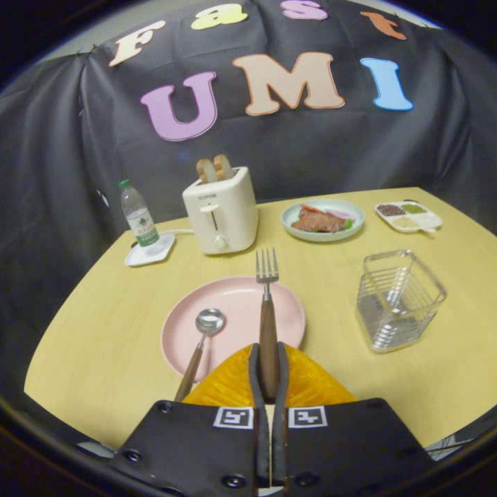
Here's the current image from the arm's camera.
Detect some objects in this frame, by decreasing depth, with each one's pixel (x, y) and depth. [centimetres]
- colorful letter cutout: [163, 119]; 61.2 cm
- light blue plate: [290, 215]; 58.9 cm
- white coaster: [137, 257]; 55.1 cm
- cooked meat: [308, 220]; 51.2 cm
- white divided tray: [424, 219]; 47.2 cm
- bread slice: [221, 163]; 46.9 cm
- white toaster: [223, 215]; 43.6 cm
- pink plate: [239, 298]; 36.7 cm
- spoon with wooden handle: [209, 322]; 31.9 cm

